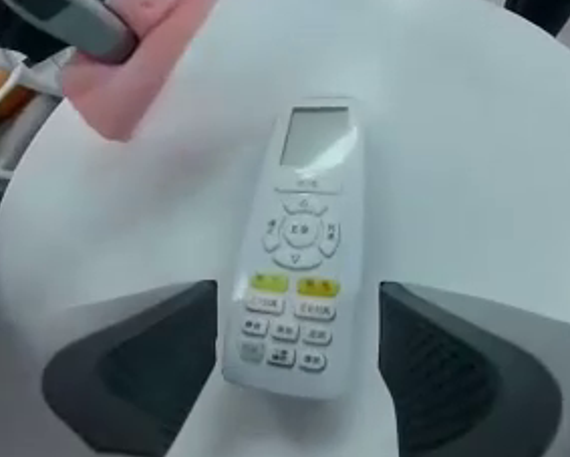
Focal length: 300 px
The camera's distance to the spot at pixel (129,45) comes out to 14.8 centimetres.
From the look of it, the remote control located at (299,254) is 12.7 centimetres from the camera.
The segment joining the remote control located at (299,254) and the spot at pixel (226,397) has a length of 7.1 centimetres.
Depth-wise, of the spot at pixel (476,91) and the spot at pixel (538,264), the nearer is the spot at pixel (538,264).
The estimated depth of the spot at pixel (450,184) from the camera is 14.8 centimetres.
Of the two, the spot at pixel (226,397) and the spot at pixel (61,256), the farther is the spot at pixel (61,256).
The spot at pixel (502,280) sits 12.6 centimetres from the camera.
